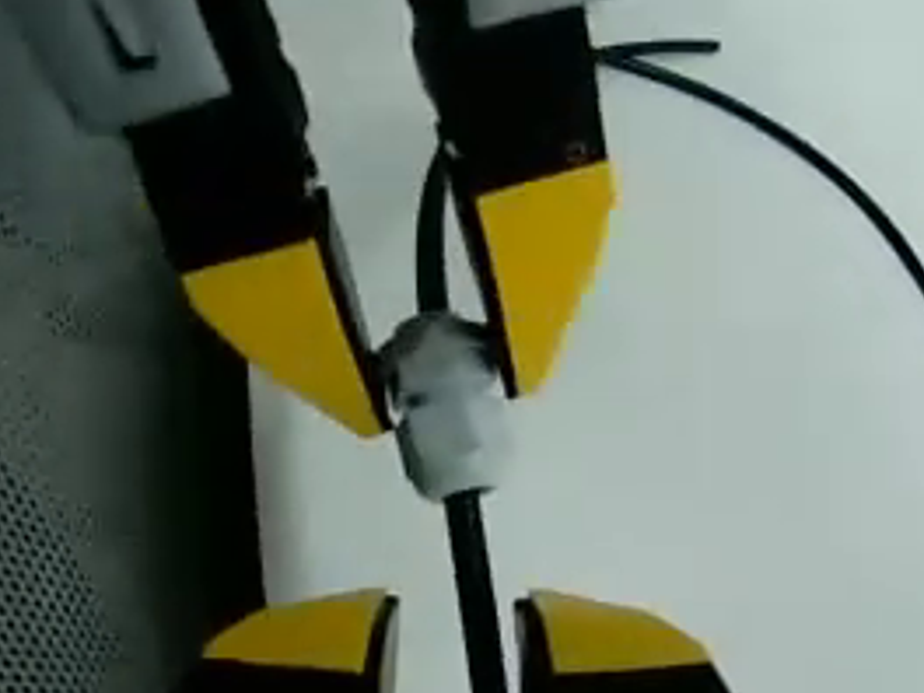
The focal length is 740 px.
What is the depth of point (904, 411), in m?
0.270
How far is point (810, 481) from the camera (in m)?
0.242
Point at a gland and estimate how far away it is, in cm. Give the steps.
Location: (442, 400)
Endpoints: (423, 317), (471, 493)
Size in pixels = sqrt((471 - 423)^2 + (493 - 317)^2) = 182 px
Real size ≈ 3.2 cm
Distance from the camera = focal length * real size / size in pixels = 740 * 3.2 / 182 = 13.0 cm
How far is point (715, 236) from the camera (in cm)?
28.9
